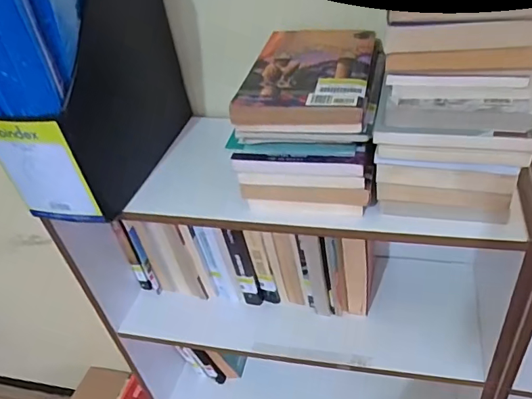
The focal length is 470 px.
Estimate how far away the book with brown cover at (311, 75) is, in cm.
53.6
